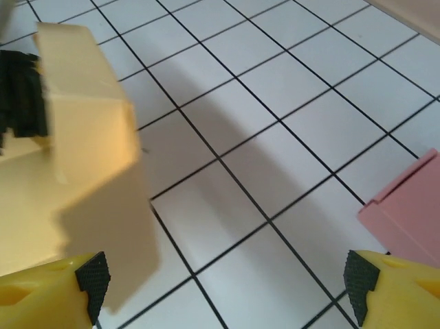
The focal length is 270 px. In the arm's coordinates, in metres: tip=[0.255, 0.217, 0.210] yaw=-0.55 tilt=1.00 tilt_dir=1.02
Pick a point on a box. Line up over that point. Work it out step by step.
Box: at (76, 137)
Where the gripper would land: (226, 306)
Gap right in the image ≈ -0.077 m
Gap up in the image ≈ 0.068 m
Image right, in the arm's axes = (cos(yaw), sin(yaw)) = (cos(-0.55), sin(-0.55)) = (0.853, -0.523)
Image up, in the arm's axes = (-sin(yaw), cos(yaw)) = (0.523, 0.853)
Move = gap right · image right + gap up · image up = -0.077 · (0.853, -0.523) + 0.068 · (0.523, 0.853) = (-0.030, 0.098) m
Target = tip + move = (0.255, 0.217) + (-0.030, 0.098) = (0.225, 0.315) m
Length of the move = √((-0.030)² + 0.098²) = 0.102 m
Lined up already (within 0.02 m)? 0.102 ≥ 0.02, so no
